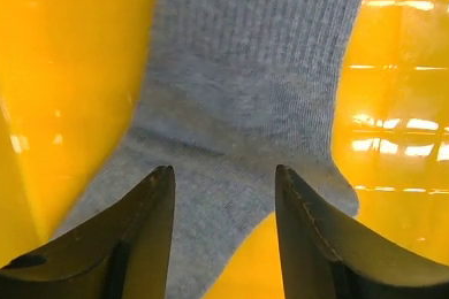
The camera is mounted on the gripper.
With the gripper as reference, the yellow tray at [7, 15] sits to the left.
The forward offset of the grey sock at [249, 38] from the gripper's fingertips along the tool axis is 4.7 centimeters.
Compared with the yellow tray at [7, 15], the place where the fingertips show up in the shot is lower.
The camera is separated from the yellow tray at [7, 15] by 17.0 centimeters.
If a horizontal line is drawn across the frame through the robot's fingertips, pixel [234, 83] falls above it.
